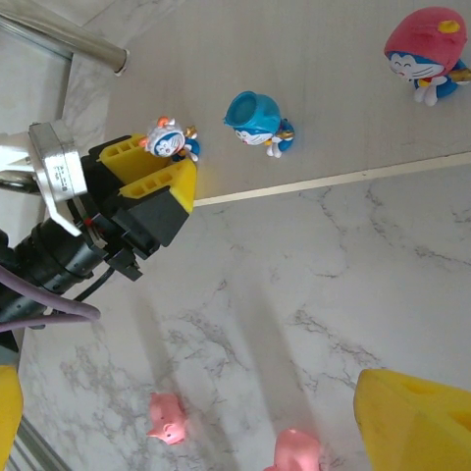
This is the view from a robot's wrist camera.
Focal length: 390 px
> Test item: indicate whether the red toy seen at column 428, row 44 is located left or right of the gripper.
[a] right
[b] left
[a] right
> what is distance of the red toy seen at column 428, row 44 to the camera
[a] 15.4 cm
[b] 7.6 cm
[a] 15.4 cm
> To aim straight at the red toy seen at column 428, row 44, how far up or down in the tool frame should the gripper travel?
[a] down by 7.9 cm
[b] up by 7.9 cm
[b] up by 7.9 cm
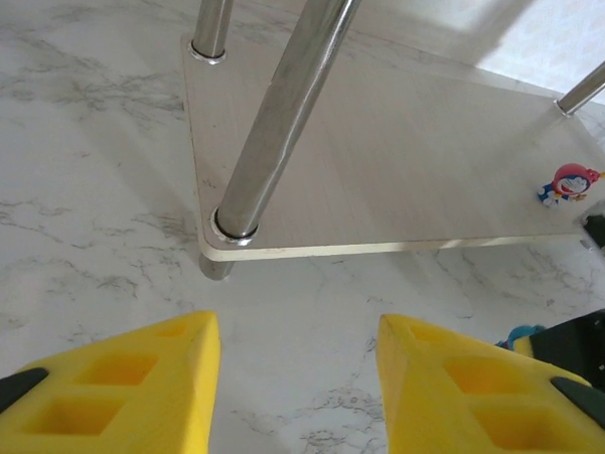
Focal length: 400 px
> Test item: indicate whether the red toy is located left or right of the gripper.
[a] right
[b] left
[a] right
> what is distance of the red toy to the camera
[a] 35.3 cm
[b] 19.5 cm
[a] 35.3 cm
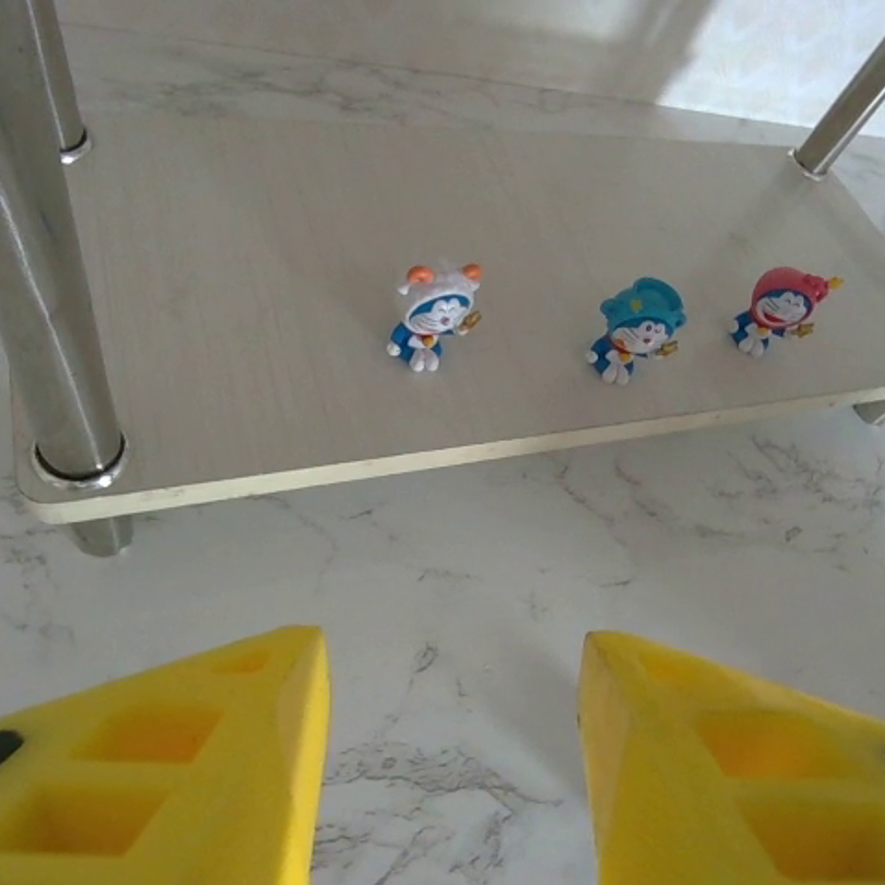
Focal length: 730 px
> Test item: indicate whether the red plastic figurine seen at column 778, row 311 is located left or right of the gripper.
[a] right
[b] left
[a] right
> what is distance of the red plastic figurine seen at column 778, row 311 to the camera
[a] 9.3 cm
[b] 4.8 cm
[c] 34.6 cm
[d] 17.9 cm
[c] 34.6 cm
